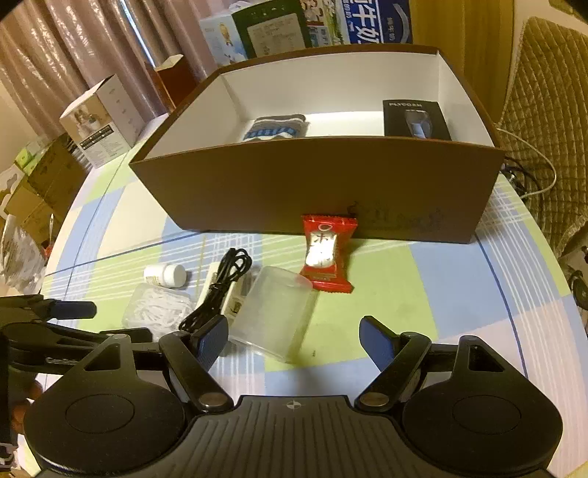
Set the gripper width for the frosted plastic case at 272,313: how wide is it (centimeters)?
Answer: The width of the frosted plastic case at 272,313 is 6.0 cm.
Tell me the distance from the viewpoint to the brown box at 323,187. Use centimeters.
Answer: The estimated depth of the brown box at 323,187 from the camera is 21.6 cm.
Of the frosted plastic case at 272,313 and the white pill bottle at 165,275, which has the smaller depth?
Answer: Comparing the frosted plastic case at 272,313 and the white pill bottle at 165,275, the smaller distance from the camera belongs to the frosted plastic case.
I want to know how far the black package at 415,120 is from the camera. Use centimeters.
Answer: Relative to the camera, the black package at 415,120 sits at a depth of 27.6 cm.
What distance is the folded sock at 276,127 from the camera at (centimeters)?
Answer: From the viewpoint of this photo, the folded sock at 276,127 is 36.3 cm away.
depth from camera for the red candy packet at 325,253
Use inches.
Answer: Along the camera's viewing axis, the red candy packet at 325,253 is 9.2 in out.
